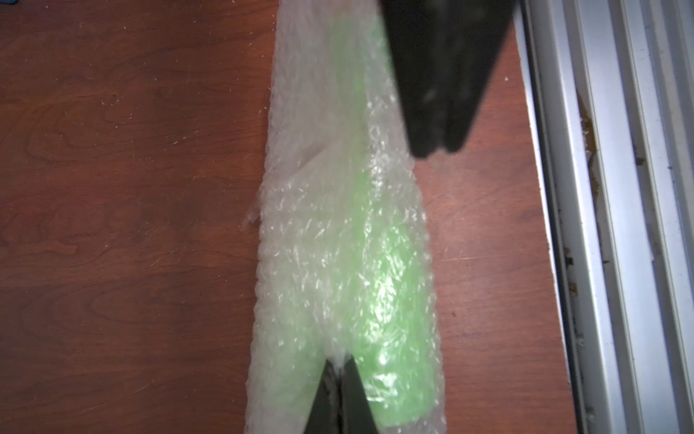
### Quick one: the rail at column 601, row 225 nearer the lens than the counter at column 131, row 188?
Yes

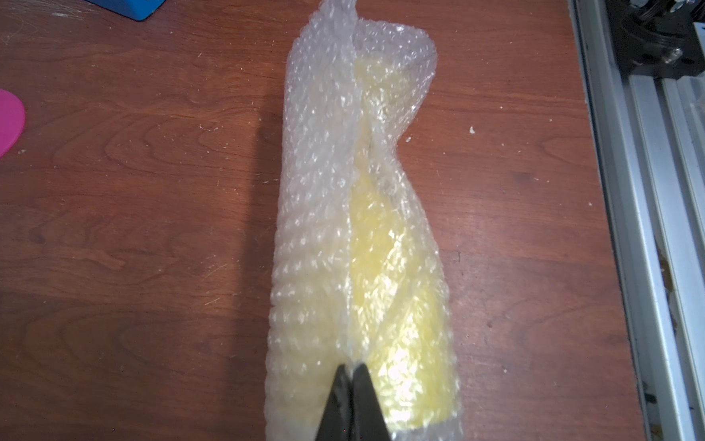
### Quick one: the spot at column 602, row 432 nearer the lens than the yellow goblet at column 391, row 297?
No

